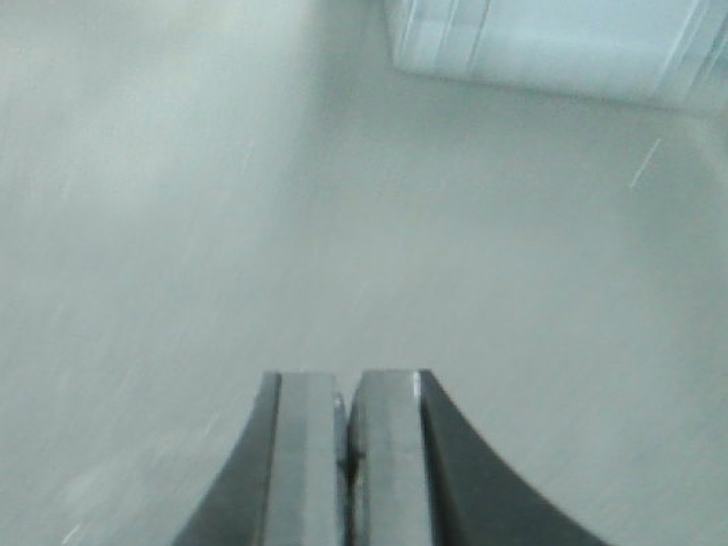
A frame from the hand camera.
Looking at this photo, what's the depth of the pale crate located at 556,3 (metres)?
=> Looks like 0.679 m.
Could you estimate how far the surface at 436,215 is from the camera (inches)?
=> 20.4 in from the camera.
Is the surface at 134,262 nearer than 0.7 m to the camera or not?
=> Yes.
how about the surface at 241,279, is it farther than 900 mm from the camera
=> No.
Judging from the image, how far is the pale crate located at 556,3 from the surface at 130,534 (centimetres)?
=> Looks like 62.4 cm.
